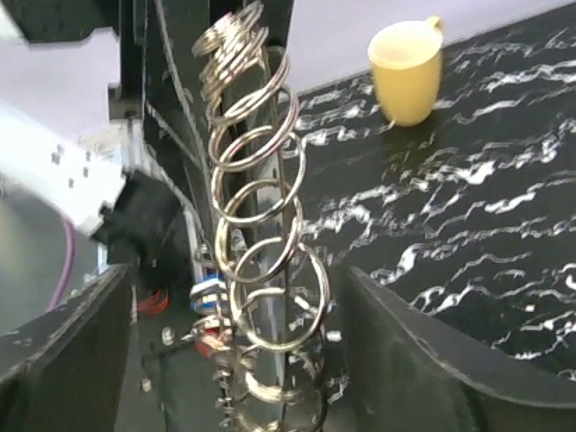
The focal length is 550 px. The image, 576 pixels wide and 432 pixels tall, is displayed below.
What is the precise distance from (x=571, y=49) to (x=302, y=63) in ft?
1.175

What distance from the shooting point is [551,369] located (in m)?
0.490

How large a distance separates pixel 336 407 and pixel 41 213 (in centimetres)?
49.4

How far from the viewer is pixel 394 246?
598 millimetres

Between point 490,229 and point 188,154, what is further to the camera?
point 490,229

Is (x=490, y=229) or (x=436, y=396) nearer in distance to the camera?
(x=436, y=396)

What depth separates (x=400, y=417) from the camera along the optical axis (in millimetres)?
90

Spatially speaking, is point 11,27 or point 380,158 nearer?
point 11,27

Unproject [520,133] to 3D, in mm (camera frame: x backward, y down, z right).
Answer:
(-661, -97, 271)

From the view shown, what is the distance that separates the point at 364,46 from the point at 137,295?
0.505 metres

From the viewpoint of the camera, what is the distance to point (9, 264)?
0.697 meters

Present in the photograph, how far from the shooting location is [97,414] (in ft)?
0.344

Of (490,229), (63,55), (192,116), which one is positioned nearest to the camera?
(192,116)

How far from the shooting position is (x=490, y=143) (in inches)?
26.04

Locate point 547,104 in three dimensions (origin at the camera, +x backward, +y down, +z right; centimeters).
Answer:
(-68.1, -13.5, 31.0)

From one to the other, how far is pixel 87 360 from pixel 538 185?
600 millimetres

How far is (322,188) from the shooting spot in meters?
0.671

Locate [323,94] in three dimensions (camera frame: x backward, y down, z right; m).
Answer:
(-0.781, -0.173, 0.049)

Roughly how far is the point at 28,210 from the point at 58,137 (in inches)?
12.16

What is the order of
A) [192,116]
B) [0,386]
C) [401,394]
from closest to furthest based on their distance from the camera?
[0,386] < [401,394] < [192,116]

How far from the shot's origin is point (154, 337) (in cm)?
57.9

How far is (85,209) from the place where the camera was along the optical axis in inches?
19.66

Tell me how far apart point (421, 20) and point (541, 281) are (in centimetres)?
45.5
